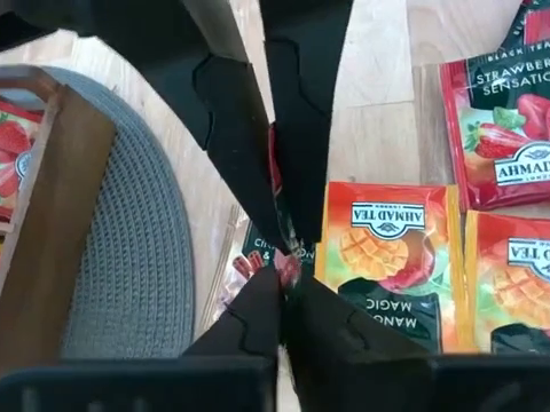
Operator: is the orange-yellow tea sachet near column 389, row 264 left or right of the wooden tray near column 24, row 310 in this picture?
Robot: Right
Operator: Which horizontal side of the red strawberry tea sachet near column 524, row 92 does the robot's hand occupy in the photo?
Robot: Left
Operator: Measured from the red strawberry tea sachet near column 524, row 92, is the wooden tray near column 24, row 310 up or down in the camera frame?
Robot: Down
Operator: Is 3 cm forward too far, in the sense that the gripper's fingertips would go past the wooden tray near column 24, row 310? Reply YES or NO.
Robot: NO
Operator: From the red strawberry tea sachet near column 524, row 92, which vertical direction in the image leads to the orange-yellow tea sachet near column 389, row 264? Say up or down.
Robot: Down
